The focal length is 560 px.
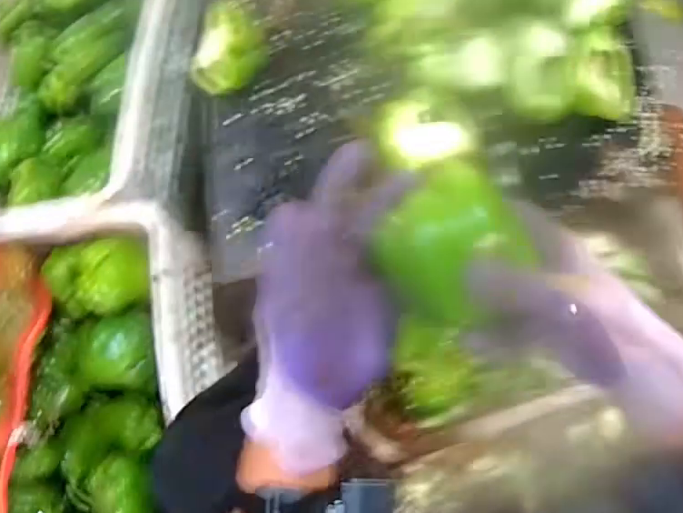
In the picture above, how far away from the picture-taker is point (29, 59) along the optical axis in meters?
0.677

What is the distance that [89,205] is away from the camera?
0.587 metres

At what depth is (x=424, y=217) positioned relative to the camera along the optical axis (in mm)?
295

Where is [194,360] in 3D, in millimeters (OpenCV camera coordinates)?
(-167, 112, 604)

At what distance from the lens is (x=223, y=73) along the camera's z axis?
51.5 centimetres

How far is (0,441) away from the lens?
47.9cm

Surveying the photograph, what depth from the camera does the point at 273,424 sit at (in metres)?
0.316

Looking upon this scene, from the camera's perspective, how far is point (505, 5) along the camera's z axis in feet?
1.588

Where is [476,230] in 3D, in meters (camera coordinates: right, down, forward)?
(0.069, -0.013, 0.283)

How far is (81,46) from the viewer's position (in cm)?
64.5

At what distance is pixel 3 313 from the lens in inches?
20.84

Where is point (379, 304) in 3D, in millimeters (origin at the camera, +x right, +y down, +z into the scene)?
(23, 29, 343)
